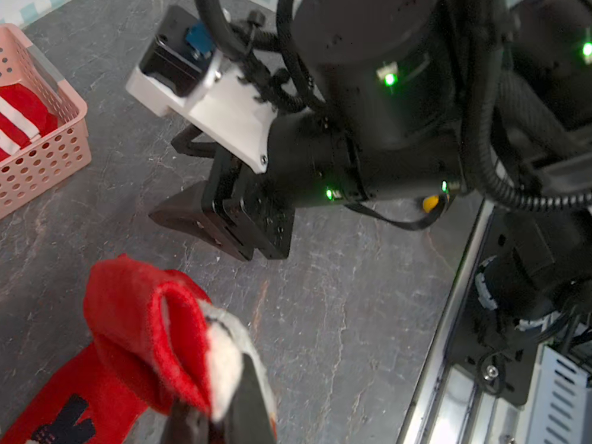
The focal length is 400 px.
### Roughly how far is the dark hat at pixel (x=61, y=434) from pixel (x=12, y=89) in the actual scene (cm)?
36.1 centimetres

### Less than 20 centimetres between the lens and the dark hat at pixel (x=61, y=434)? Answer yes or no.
No

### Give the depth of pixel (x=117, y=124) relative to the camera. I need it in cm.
49.0 centimetres

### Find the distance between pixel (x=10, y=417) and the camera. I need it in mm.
327 millimetres

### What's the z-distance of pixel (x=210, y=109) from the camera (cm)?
20.5 centimetres

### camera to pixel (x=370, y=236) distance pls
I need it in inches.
19.3 inches

